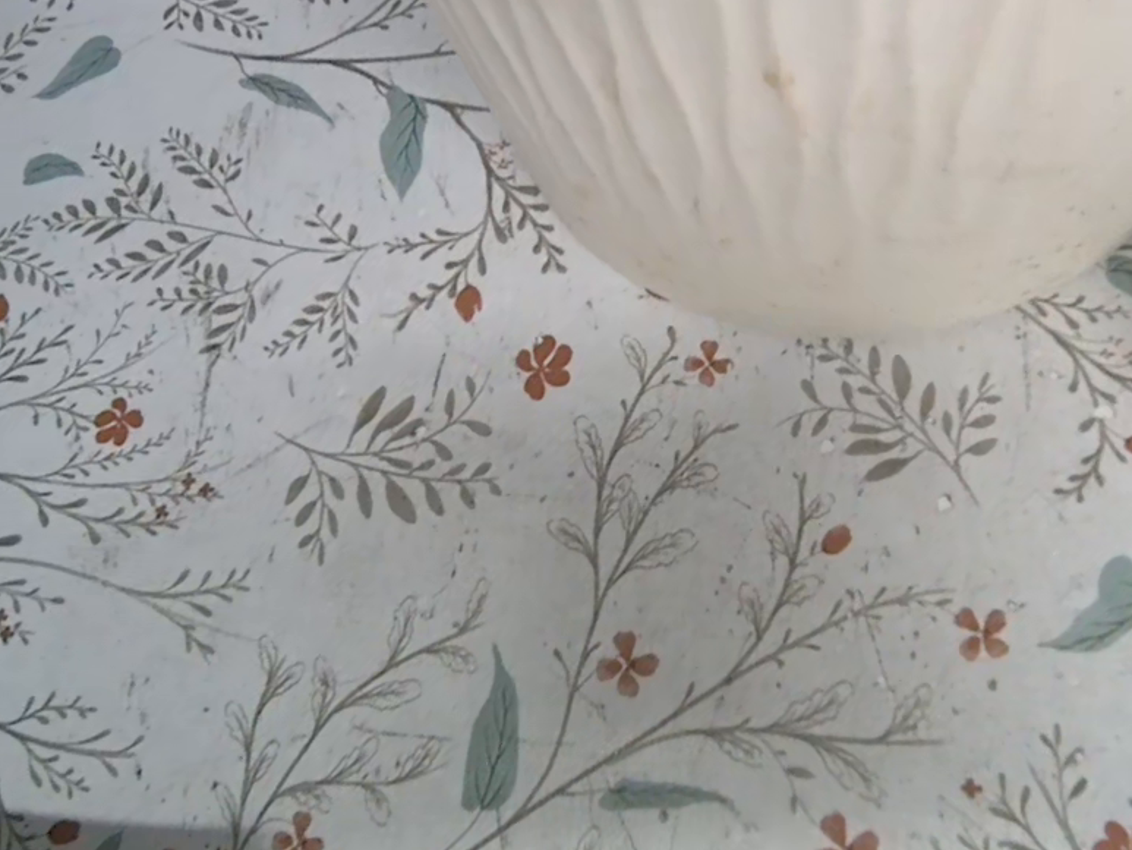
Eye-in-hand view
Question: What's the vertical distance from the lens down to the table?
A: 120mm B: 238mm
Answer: B

